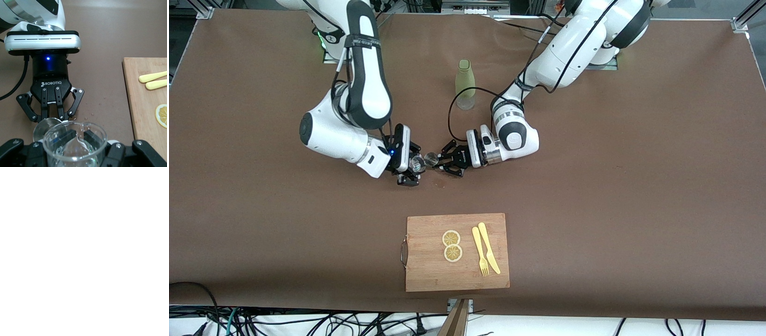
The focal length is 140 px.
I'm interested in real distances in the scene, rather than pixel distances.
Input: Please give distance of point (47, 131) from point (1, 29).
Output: Roughly 272 millimetres.
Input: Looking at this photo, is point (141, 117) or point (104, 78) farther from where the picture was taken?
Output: Point (104, 78).
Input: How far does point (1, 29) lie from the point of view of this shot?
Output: Roughly 291 millimetres.
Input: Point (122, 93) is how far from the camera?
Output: Roughly 364 millimetres.
